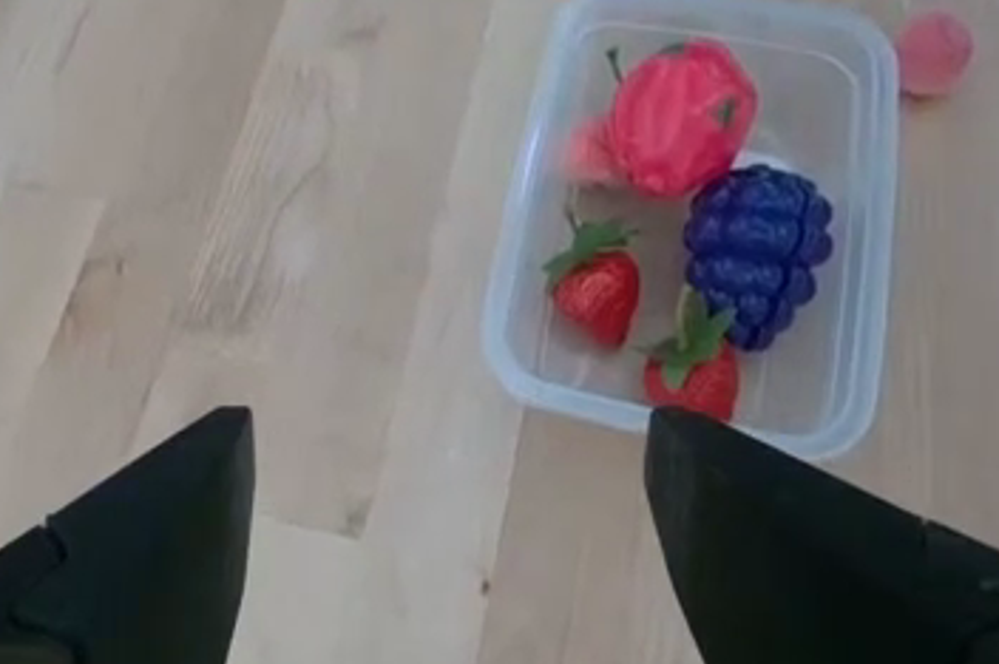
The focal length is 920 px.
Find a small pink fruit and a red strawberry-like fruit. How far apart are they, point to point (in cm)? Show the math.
Small pink fruit: pixel (937, 35), depth ~ 35.9 cm
Red strawberry-like fruit: pixel (597, 285), depth ~ 32.6 cm
Offset in the image plane ~ 17.4 cm
Depth offset = 35.9 - 32.6 = 3.3 cm
Total distance = sqrt(offset in the image plane**2 + depth offset**2) = sqrt(17.4**2 + 3.3**2) = 17.7 cm
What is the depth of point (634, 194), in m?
0.370
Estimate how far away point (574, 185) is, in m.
0.364
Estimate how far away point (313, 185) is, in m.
0.388
